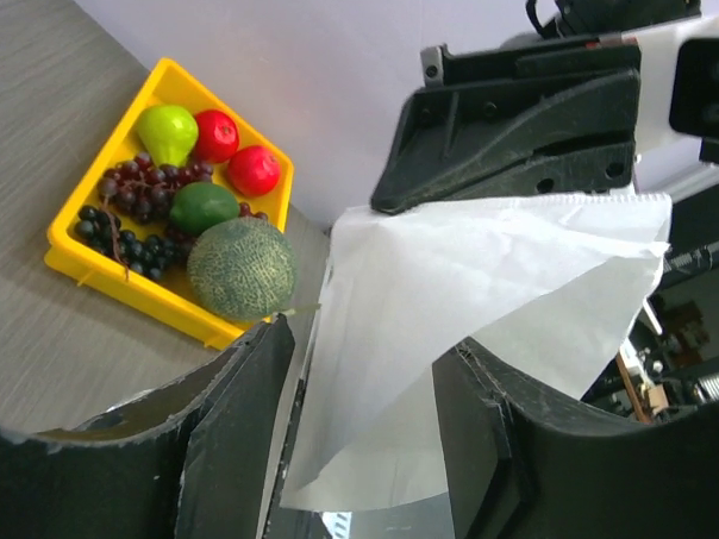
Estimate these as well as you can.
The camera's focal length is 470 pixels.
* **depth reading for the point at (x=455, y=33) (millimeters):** 689
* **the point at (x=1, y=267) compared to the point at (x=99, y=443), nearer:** point at (x=99, y=443)
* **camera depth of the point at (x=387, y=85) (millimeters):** 745
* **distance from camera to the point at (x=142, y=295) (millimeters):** 479
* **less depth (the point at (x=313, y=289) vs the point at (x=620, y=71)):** point at (x=620, y=71)
